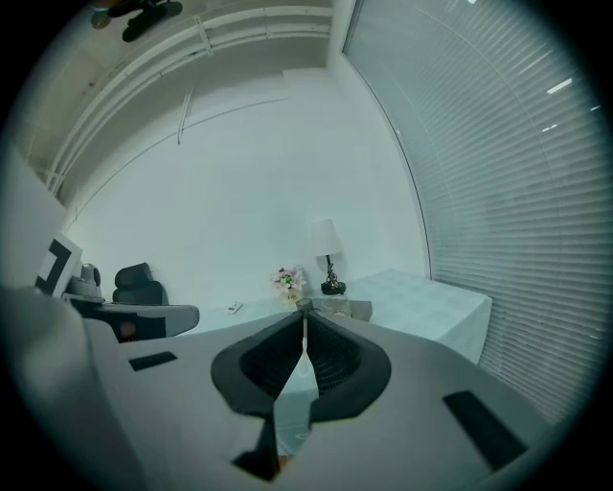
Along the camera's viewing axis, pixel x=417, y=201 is 56.8 cm out.
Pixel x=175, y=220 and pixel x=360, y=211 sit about 118.7 cm from each other.
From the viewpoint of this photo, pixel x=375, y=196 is 84.4 cm away.
